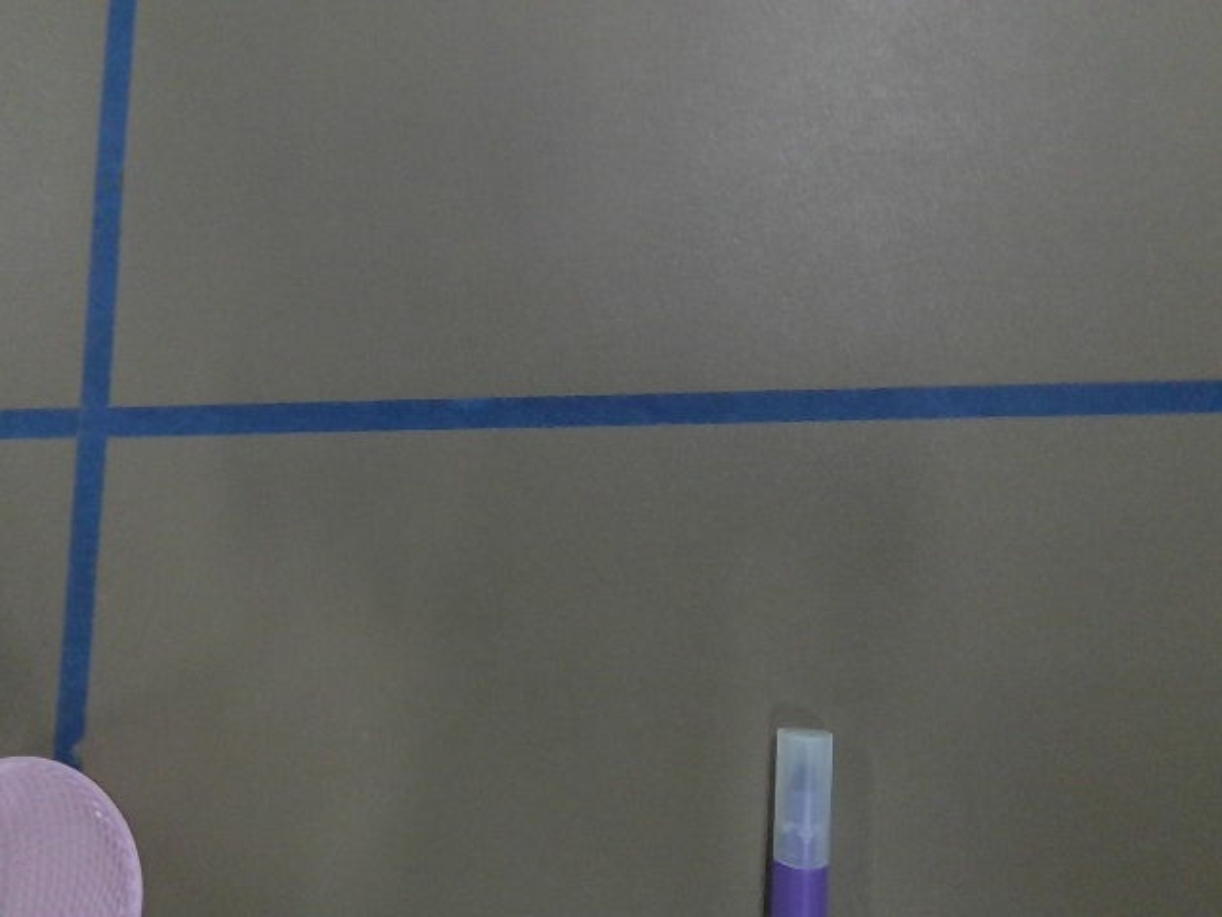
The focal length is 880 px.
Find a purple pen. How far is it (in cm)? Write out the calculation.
Pixel: (804, 749)
Endpoints: (773, 822), (828, 823)
Size in pixels = sqrt((828 - 773)^2 + (823 - 822)^2) = 55 px
True size ≈ 1.5 cm
Depth = focal length * true size / size in pixels = 880 * 1.5 / 55 = 24.0 cm
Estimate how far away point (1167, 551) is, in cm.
25.6
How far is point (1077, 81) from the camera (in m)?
0.28
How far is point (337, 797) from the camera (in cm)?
26.8
